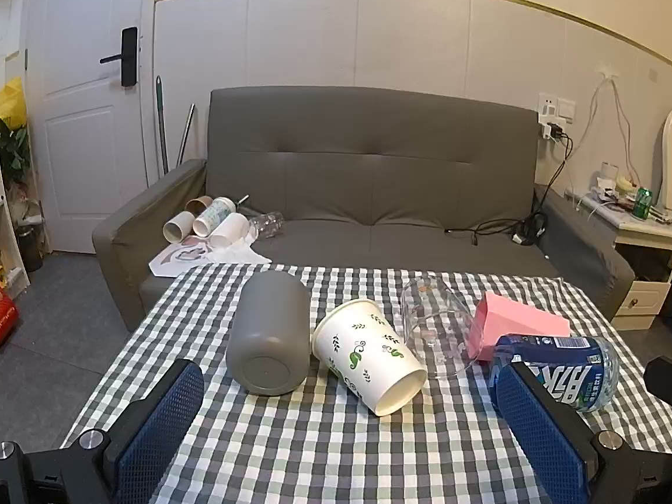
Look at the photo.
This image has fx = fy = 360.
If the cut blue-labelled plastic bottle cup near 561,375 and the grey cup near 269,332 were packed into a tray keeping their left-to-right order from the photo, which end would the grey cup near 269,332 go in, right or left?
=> Left.
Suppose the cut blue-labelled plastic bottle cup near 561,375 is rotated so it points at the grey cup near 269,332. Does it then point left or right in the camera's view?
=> Left.
